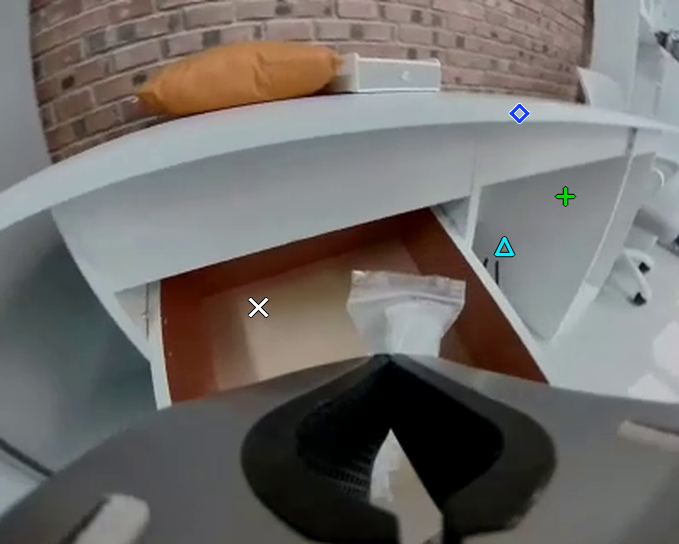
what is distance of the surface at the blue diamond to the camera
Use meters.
0.114
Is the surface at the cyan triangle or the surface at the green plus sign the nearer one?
surface at the green plus sign
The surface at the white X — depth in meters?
0.313
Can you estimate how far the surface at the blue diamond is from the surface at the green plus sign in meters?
0.627
